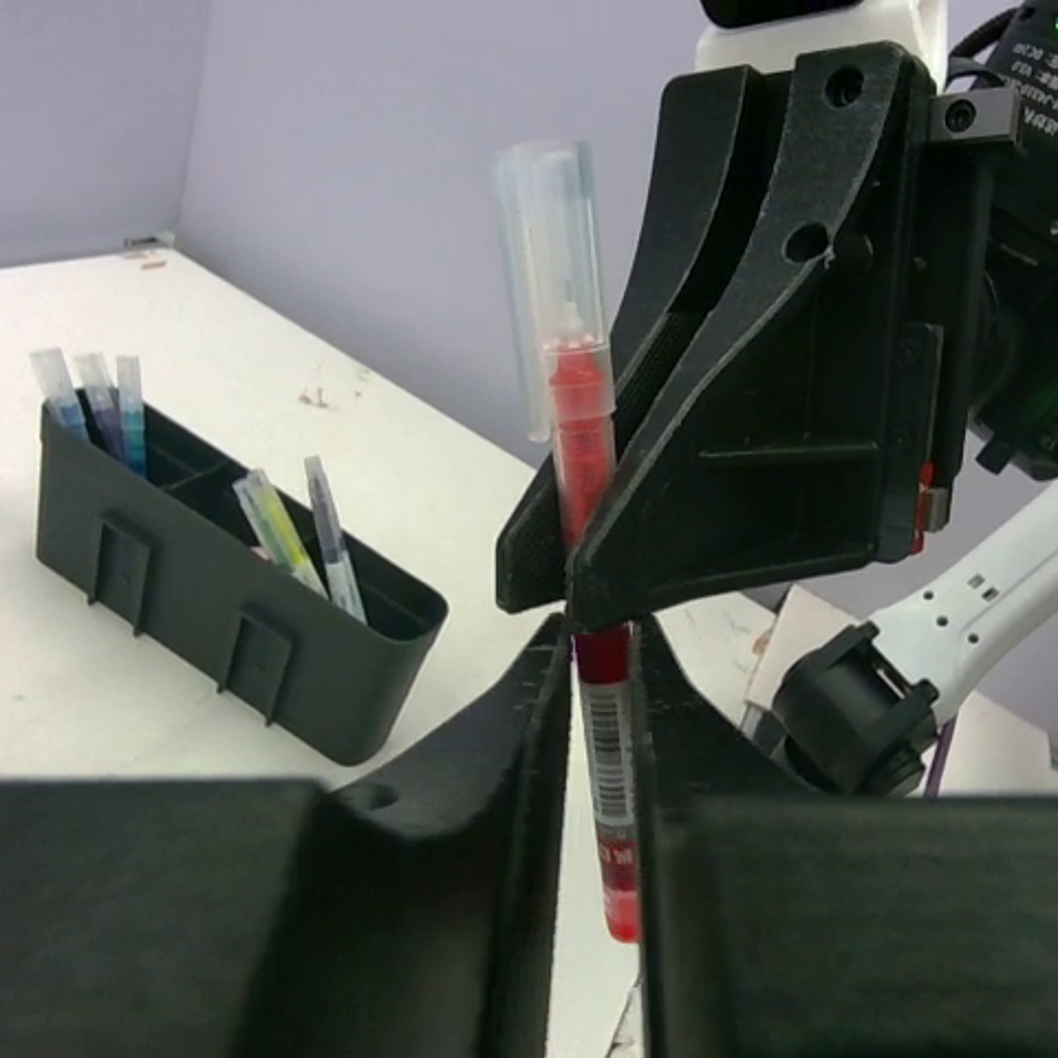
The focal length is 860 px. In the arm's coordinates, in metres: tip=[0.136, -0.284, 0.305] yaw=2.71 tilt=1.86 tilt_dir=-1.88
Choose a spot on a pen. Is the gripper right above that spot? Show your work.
Pen: pixel (585, 474)
Where the gripper would land: (594, 677)
Error right in the picture ≈ -0.015 m
Error up in the picture ≈ 0.004 m
Picture right, in the arm's axes = (cos(yaw), sin(yaw)) = (cos(2.71), sin(2.71)) = (-0.908, 0.418)
Picture up, in the arm's axes = (-sin(yaw), cos(yaw)) = (-0.418, -0.908)
Move = error right · picture right + error up · picture up = -0.015 · (-0.908, 0.418) + 0.004 · (-0.418, -0.908) = (0.012, -0.010) m
New position = tip + move = (0.136, -0.284) + (0.012, -0.010) = (0.148, -0.294) m
Distance to move = √(0.012² + (-0.010)²) = 0.016 m
Lined up (within 0.02 m)? 0.016 < 0.02, so yes
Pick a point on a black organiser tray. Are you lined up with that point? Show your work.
Black organiser tray: pixel (188, 585)
Where the gripper would land: (594, 677)
Error right in the picture ≈ -0.148 m
Error up in the picture ≈ 0.258 m
Picture right, in the arm's axes = (cos(yaw), sin(yaw)) = (cos(2.71), sin(2.71)) = (-0.908, 0.418)
Picture up, in the arm's axes = (-sin(yaw), cos(yaw)) = (-0.418, -0.908)
Move = error right · picture right + error up · picture up = -0.148 · (-0.908, 0.418) + 0.258 · (-0.418, -0.908) = (0.027, -0.296) m
New position = tip + move = (0.136, -0.284) + (0.027, -0.296) = (0.163, -0.580) m
Distance to move = √(0.027² + (-0.296)²) = 0.297 m
Lined up (within 0.02 m)? 0.297 ≥ 0.02, so no
